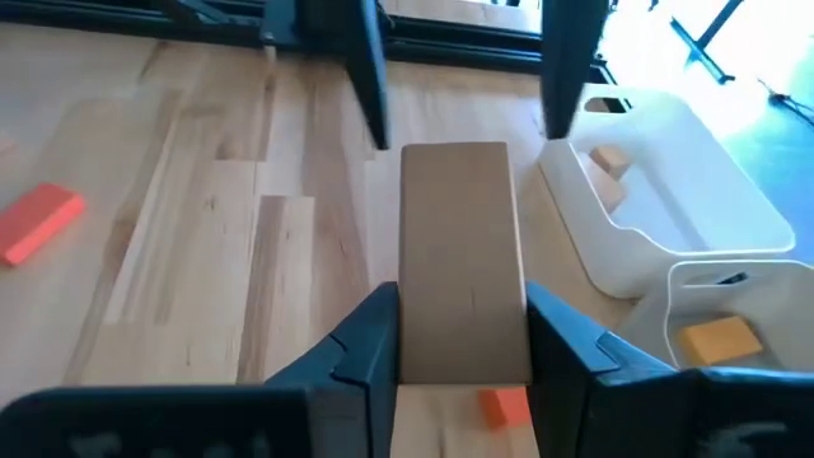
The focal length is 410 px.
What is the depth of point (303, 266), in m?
0.318
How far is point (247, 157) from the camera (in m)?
0.372
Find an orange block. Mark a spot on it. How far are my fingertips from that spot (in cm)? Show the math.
Where the fingertips would meet: pixel (455, 300), depth ≈ 10.9 cm
Orange block: pixel (43, 210), depth ≈ 29.0 cm
Forward = object depth − fingertip depth = 29.0 − 10.9 = 18.1 cm
Right of the fingertips ≈ -27.4 cm
Down from the fingertips ≈ -3.2 cm
Total distance = √(forward² + right² + down²) = √(18.1² + (-27.4)² + (-3.2)²) = 33.0 cm
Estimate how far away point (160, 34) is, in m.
0.448
